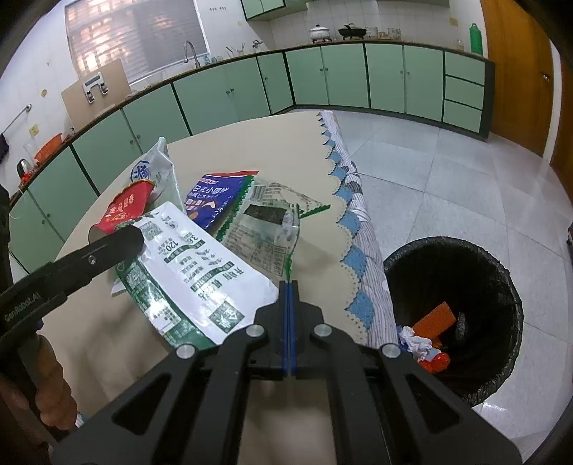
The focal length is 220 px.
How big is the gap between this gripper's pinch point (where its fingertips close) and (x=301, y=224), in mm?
71

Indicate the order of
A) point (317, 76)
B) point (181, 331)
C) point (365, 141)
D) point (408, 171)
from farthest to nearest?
point (317, 76), point (365, 141), point (408, 171), point (181, 331)

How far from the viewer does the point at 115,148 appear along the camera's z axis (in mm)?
1073

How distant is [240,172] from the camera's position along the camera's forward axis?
257 millimetres

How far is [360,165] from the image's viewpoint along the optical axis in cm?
117.2

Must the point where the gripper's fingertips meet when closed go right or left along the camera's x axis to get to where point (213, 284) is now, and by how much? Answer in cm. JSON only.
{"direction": "left", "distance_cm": 4.2}

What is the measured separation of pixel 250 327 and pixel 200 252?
0.218ft

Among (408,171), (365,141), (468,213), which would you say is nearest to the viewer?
(468,213)

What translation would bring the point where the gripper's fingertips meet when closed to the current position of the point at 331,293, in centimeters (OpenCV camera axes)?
(2.7, 0.2, 0.6)

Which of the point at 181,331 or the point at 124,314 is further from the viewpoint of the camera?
the point at 124,314

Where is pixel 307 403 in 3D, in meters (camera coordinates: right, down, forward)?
(0.010, 0.092, 0.093)

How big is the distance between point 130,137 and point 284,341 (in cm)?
169.0

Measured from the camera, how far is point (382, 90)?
155.9 centimetres

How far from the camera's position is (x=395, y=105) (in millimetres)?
1595

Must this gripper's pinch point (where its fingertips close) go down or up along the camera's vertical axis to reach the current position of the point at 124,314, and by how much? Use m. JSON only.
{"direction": "down", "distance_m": 0.038}

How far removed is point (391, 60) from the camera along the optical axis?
1.283 metres

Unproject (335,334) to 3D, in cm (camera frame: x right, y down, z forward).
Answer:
(1.7, 3.7, 7.4)

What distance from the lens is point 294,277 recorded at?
0.493ft

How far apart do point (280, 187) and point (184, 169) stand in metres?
0.279

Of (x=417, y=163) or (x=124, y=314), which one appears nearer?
(x=124, y=314)

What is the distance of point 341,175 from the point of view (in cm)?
22.0

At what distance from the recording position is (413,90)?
1.368 meters

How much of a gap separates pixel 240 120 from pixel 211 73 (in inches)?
21.81

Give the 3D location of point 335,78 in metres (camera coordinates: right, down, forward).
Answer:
(0.469, -1.553, 1.757)

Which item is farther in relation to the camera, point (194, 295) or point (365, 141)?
point (365, 141)

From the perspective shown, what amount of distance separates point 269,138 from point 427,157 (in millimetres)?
1250

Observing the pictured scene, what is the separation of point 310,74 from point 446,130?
1.466 metres
